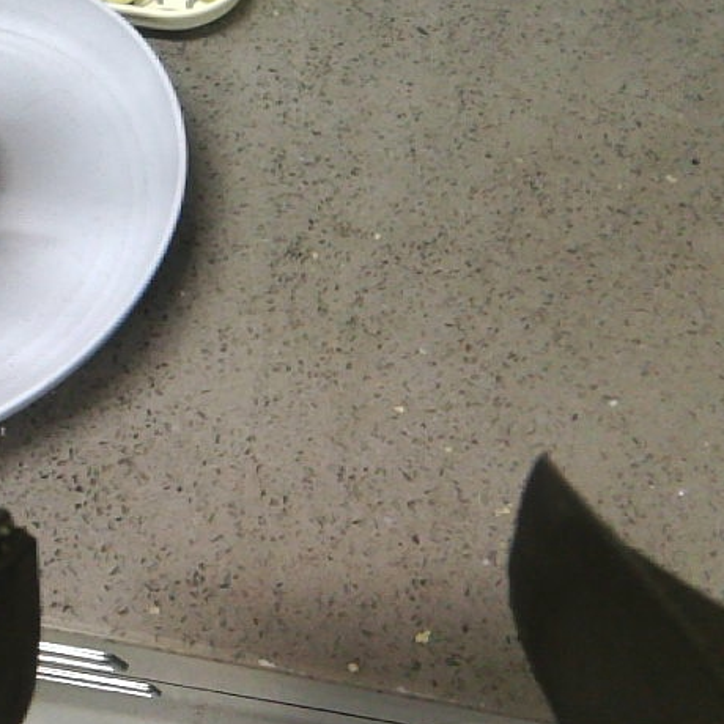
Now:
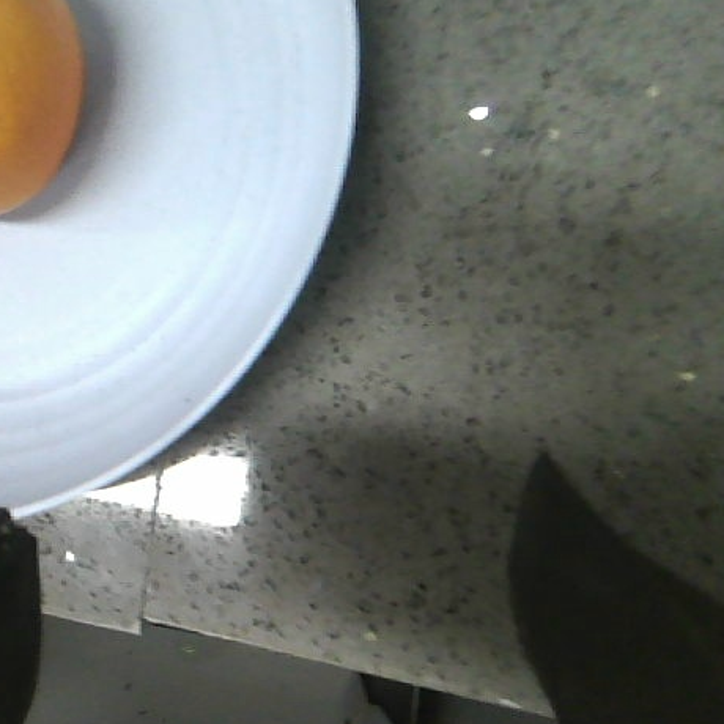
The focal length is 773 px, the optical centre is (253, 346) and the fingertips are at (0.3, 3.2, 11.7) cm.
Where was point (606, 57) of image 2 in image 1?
[349, 215]
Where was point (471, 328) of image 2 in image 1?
[255, 373]
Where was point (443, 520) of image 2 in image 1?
[223, 512]
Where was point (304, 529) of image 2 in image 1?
[108, 523]
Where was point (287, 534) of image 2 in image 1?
[92, 527]
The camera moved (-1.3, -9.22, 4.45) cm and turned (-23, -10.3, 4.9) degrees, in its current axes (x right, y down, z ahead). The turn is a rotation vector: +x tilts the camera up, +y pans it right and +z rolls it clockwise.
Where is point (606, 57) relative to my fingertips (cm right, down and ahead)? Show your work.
In image 1: (349, 215)
Lens distortion: small
Corrected for the turn = (349, 215) rotated by (23, 10.3, -4.9) degrees = (498, -181)
Shift in y = -181 - 57 = -238 px
Pixels from centre = -181 - 346 = -527 px
Depth = (focal length * move down - pixels from centre * move ahead) / shift = (773 * (-9.22) - (-527) * 4.45) / (-238) = (-7127.06 - (-2345.15)) / (-238) = -4781.91 / (-238) = 20.1 cm
Right of the camera = (x - centre x) * depth / focal length = (606 - 253) * 20.1 / 773 = 9.2 cm
Down from the camera = (y - centre y) * depth / focal length = (57 - 346) * 20.1 / 773 = -7.5 cm
From the fingertips = (right, down, depth) - fingertips = (9.2, -7.5, 20.1) - (0.3, 3.2, 11.7) = (8.9, -10.7, 8.4) cm
Would closing now pinch that exact spot? no
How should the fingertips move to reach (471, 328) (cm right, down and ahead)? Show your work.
In image 1: (255, 373)
Lens distortion: small
Corrected for the turn = (255, 373) rotated by (23, 10.3, -4.9) degrees = (391, 40)
Shift in y = 40 - 328 = -288 px
Pixels from centre = 40 - 346 = -306 px
Depth = (focal length * move down - pixels from centre * move ahead) / shift = (773 * (-9.22) - (-306) * 4.45) / (-288) = (-7127.06 - (-1361.7)) / (-288) = -5765.36 / (-288) = 20.0 cm
Right of the camera = (x - centre x) * depth / focal length = (471 - 253) * 20.0 / 773 = 5.6 cm
Down from the camera = (y - centre y) * depth / focal length = (328 - 346) * 20.0 / 773 = -0.5 cm
From the fingertips = (right, down, depth) - fingertips = (5.6, -0.5, 20.0) - (0.3, 3.2, 11.7) = (5.3, -3.7, 8.3) cm
Would closing now pinch that exact spot? no
